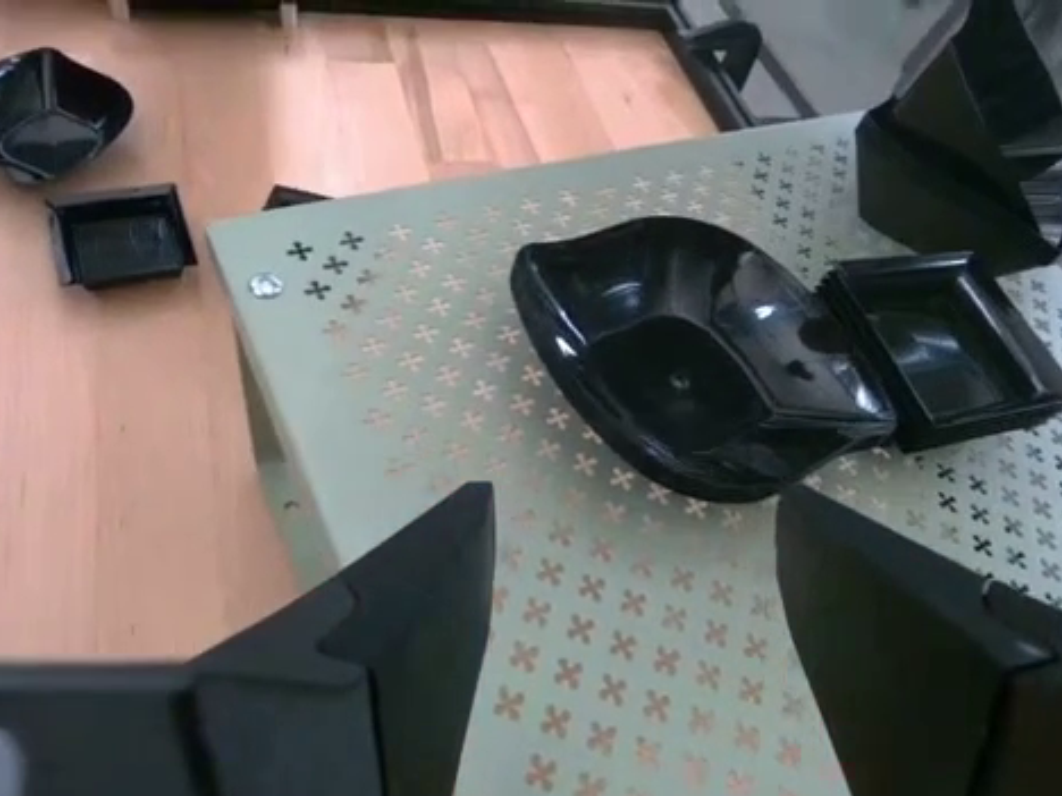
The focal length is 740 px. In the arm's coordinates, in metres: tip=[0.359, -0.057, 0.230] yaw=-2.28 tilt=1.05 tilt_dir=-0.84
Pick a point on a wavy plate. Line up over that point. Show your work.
Wavy plate: at (702, 375)
Spot straight below the gripper: (531, 690)
Offset right in the picture ≈ 0.038 m
Offset up in the picture ≈ 0.077 m
Picture right, in the arm's axes = (cos(yaw), sin(yaw)) = (cos(-2.28), sin(-2.28)) = (-0.651, -0.759)
Picture up, in the arm's axes = (-sin(yaw), cos(yaw)) = (0.759, -0.651)
Move = offset right * picture right + offset up * picture up = 0.038 * (-0.651, -0.759) + 0.077 * (0.759, -0.651) = (0.034, -0.079) m
New position = tip + move = (0.359, -0.057) + (0.034, -0.079) = (0.393, -0.136) m
Length of the move = sqrt(0.034^2 + (-0.079)^2) = 0.086 m
Already lined up (within 0.02 m)? 0.086 >= 0.02, so no
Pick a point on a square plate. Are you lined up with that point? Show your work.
Square plate: at (940, 341)
Spot straight below the gripper: (531, 690)
Offset right in the picture ≈ 0.128 m
Offset up in the picture ≈ 0.114 m
Picture right, in the arm's axes = (cos(yaw), sin(yaw)) = (cos(-2.28), sin(-2.28)) = (-0.651, -0.759)
Picture up, in the arm's axes = (-sin(yaw), cos(yaw)) = (0.759, -0.651)
Move = offset right * picture right + offset up * picture up = 0.128 * (-0.651, -0.759) + 0.114 * (0.759, -0.651) = (0.003, -0.171) m
New position = tip + move = (0.359, -0.057) + (0.003, -0.171) = (0.362, -0.228) m
Length of the move = sqrt(0.003^2 + (-0.171)^2) = 0.171 m
Lined up (within 0.02 m)? 0.171 >= 0.02, so no
